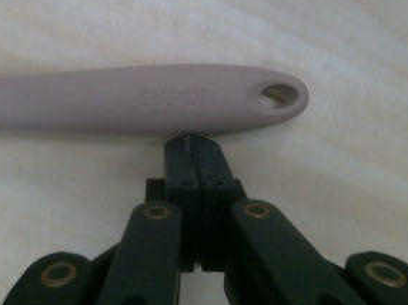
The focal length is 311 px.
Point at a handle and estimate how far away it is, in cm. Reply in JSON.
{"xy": [107, 100], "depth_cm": 8.6}
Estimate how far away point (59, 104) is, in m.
0.09
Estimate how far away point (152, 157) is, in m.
0.10
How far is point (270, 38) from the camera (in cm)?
11.5
